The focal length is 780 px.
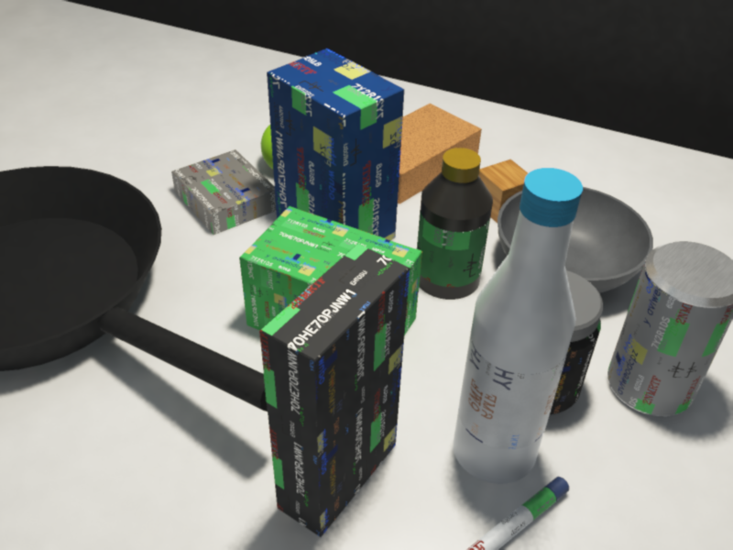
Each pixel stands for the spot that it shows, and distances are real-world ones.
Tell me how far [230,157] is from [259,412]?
1.008ft

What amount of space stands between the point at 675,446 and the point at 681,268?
13.6 centimetres

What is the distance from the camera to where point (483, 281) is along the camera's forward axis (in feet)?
2.265

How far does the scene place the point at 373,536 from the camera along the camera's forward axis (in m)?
0.504

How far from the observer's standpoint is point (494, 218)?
0.754 meters

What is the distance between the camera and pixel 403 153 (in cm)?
77.4

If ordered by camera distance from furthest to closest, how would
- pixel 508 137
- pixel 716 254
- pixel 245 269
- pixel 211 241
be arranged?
pixel 508 137
pixel 211 241
pixel 245 269
pixel 716 254

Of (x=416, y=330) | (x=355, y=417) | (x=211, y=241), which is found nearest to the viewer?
(x=355, y=417)

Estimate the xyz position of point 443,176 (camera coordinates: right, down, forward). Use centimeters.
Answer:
(6.1, -7.8, 61.7)

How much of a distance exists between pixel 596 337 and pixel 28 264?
486 mm

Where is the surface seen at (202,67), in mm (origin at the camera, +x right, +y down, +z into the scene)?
(-206, -262, 978)

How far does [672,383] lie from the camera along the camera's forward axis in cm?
55.3

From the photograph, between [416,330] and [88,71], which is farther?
[88,71]

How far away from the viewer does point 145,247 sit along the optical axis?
2.240 feet

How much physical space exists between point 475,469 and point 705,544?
15.5cm

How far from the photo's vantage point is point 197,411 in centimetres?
57.7

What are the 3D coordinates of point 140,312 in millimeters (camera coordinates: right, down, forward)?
(-190, 31, 652)

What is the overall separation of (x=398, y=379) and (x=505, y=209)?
0.843ft

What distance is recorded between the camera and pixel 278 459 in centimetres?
47.5

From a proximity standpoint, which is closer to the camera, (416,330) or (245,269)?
(245,269)

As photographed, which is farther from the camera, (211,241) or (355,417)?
(211,241)

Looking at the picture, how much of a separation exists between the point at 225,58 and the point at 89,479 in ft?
2.058

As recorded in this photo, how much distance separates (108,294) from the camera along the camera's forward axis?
0.661 meters
